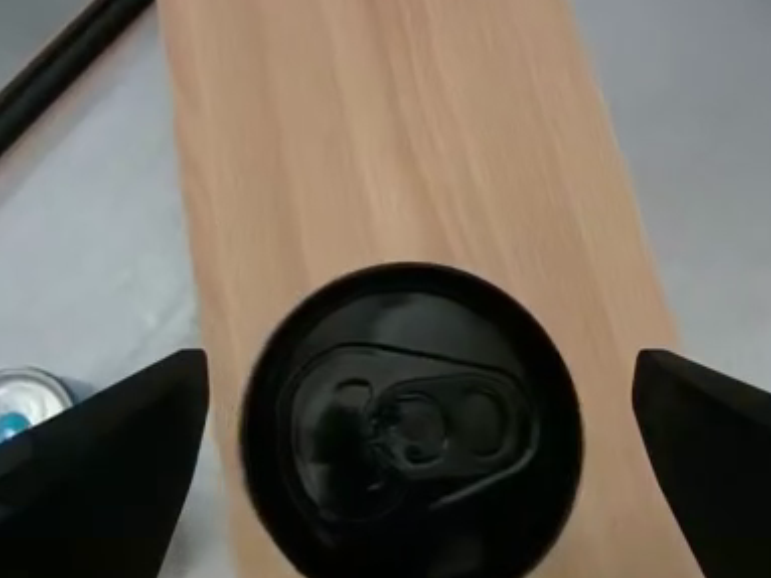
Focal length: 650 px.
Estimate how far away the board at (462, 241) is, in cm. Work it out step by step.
Physical size ≈ 19.3 cm
Edge pixels: (195, 277), (638, 218)
Apparent size = √((638 − 195)² + (277 − 218)²) = 447 px
Distance from the camera = focal length × physical size ÷ apparent size = 650 × 19.3 ÷ 447 = 28.1 cm
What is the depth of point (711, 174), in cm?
46.5
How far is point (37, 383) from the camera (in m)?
0.260
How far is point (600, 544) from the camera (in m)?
0.248
